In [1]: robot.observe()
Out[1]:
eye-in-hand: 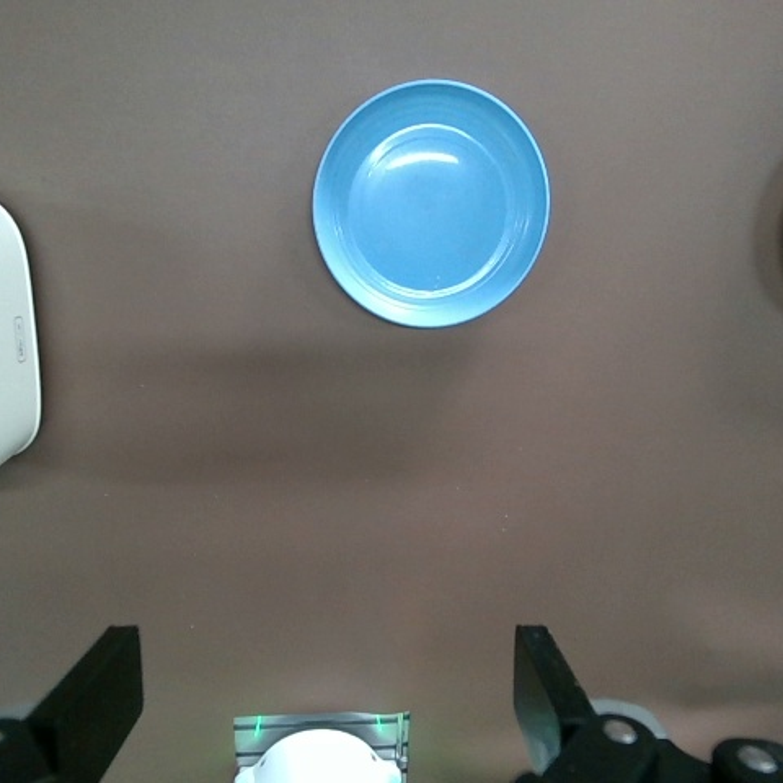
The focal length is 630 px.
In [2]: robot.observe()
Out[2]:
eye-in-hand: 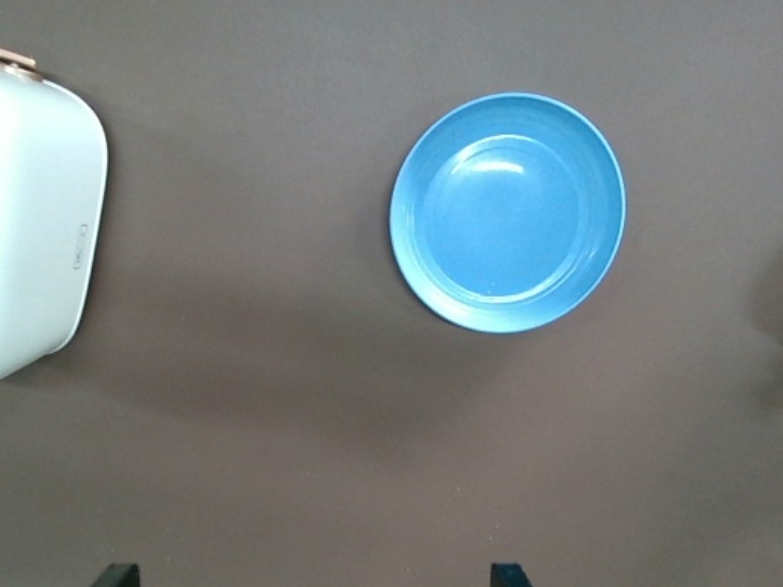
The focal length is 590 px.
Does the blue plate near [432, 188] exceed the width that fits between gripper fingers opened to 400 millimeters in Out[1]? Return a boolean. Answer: False
